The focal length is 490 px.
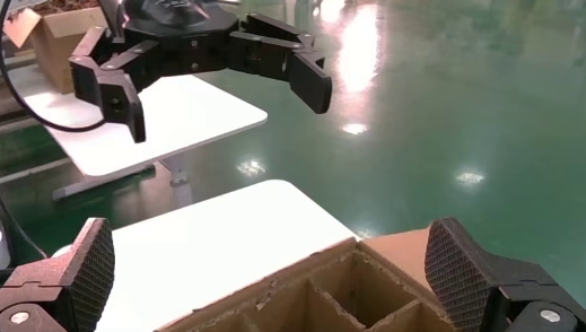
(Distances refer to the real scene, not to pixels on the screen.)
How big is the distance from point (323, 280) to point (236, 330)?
115 mm

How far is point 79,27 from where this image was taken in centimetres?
148.7

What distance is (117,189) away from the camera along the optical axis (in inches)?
77.14

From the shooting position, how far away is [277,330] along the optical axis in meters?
0.532

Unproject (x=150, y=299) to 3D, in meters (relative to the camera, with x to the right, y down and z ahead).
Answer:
(-0.238, 0.224, 0.791)

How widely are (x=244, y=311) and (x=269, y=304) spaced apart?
0.103 feet

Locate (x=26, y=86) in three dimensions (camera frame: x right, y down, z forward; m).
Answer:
(-0.932, -0.282, 1.651)

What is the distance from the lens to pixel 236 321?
0.488 meters

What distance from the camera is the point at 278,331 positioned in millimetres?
534

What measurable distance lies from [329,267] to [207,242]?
17.56 inches

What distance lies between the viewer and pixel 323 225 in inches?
39.48

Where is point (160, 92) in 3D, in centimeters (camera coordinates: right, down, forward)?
(-45.2, -25.2, 166.4)

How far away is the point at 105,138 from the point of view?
1.353 metres

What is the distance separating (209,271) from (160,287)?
0.300 ft

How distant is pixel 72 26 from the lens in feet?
4.830

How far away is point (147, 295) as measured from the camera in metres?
0.799
